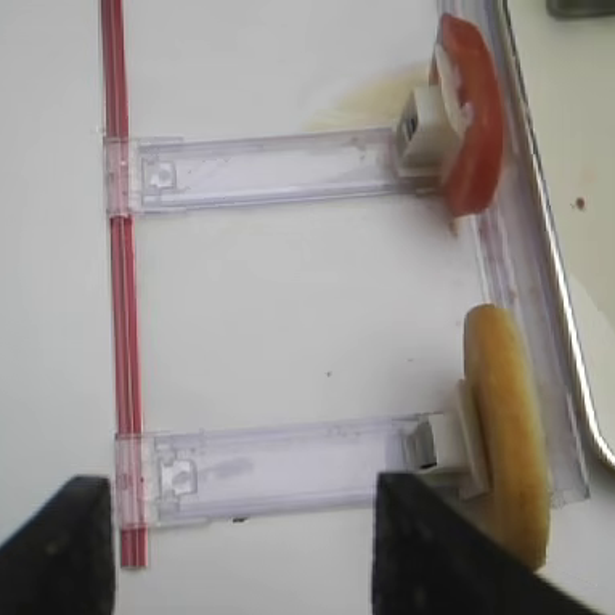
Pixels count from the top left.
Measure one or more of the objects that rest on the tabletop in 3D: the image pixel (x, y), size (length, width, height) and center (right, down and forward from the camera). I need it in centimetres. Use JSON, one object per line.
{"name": "red strip", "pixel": [471, 183], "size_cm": [7.8, 1.6, 6.0], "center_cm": [6.4, -7.6, 35.0]}

